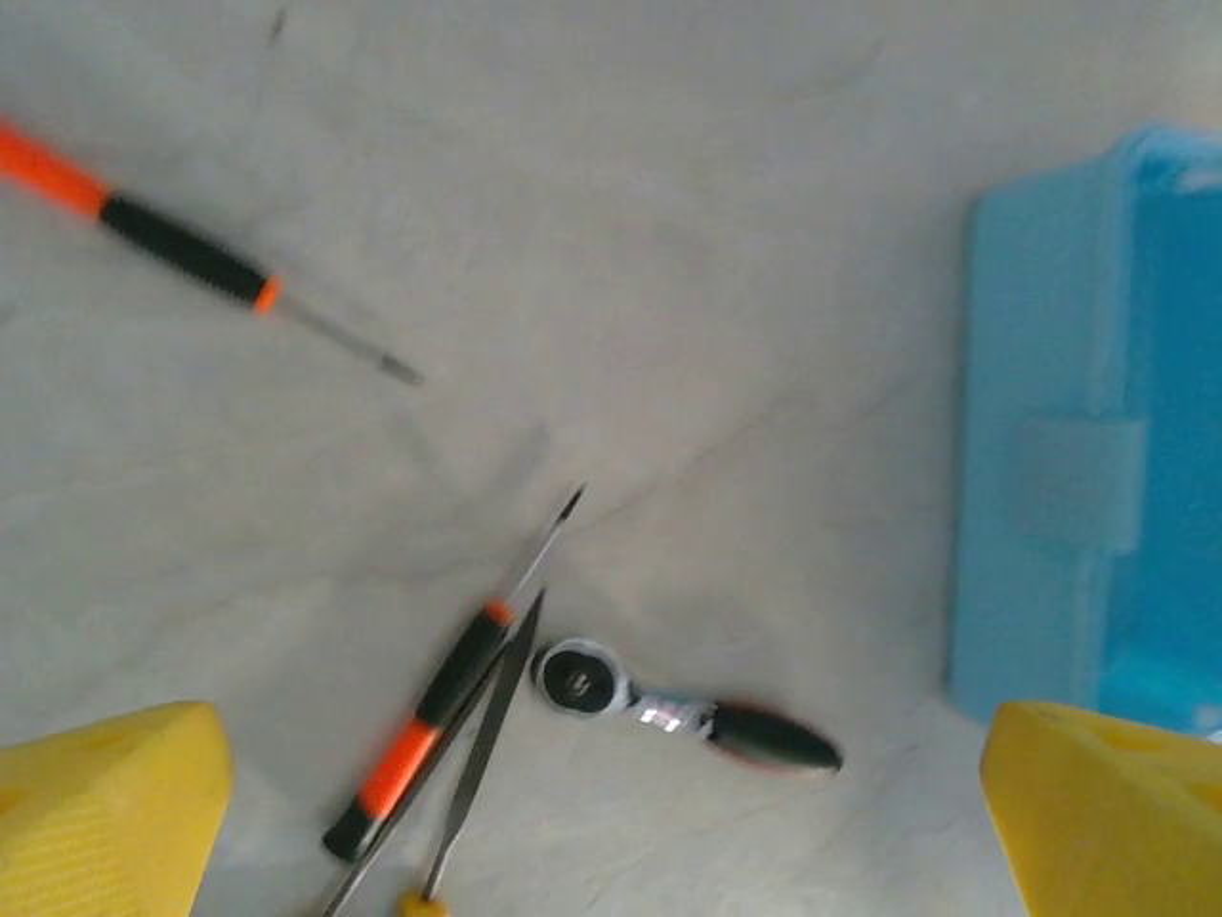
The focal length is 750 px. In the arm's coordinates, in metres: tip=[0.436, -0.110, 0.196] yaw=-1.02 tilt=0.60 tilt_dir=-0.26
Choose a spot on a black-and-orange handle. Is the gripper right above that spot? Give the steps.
Black-and-orange handle: at (485, 635)
Going straight down, the gripper lands at: (371, 545)
Error right in the picture ≈ 0.035 m
Error up in the picture ≈ -0.032 m
Picture right, in the arm's axes = (cos(yaw), sin(yaw)) = (cos(-1.02), sin(-1.02)) = (0.523, -0.852)
Picture up, in the arm's axes = (-sin(yaw), cos(yaw)) = (0.852, 0.523)
Move = error right × picture right + error up × picture up = 0.035 × (0.523, -0.852) + (-0.032) × (0.852, 0.523) = (-0.009, -0.047) m
Target = tip + move = (0.436, -0.110) + (-0.009, -0.047) = (0.427, -0.157) m
Distance to move = √((-0.009)² + (-0.047)²) = 0.048 m
Lined up (within 0.02 m)? 0.048 ≥ 0.02, so no
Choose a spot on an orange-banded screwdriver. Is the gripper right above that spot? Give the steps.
Orange-banded screwdriver: at (31, 163)
Going straight down, the gripper lands at: (371, 545)
Error right in the picture ≈ -0.085 m
Error up in the picture ≈ 0.108 m
Picture right, in the arm's axes = (cos(yaw), sin(yaw)) = (cos(-1.02), sin(-1.02)) = (0.523, -0.852)
Picture up, in the arm's axes = (-sin(yaw), cos(yaw)) = (0.852, 0.523)
Move = error right × picture right + error up × picture up = -0.085 × (0.523, -0.852) + 0.108 × (0.852, 0.523) = (0.048, 0.129) m
Target = tip + move = (0.436, -0.110) + (0.048, 0.129) = (0.484, 0.019) m
Distance to move = √(0.048² + 0.129²) = 0.138 m
Lined up (within 0.02 m)? 0.138 ≥ 0.02, so no
